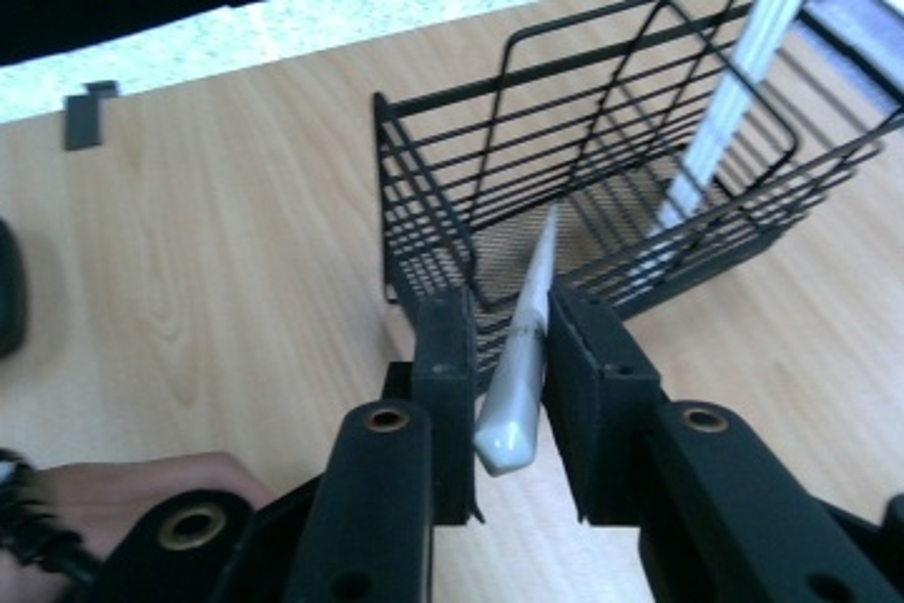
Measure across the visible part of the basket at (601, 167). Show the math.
True span ≈ 21.9 cm
Edge pixels: (384, 260), (854, 44)
Span in pixels = √((854 - 384)² + (260 - 44)²) = 517 px
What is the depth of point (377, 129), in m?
0.17
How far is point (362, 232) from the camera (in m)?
0.32
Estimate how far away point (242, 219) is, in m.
0.32
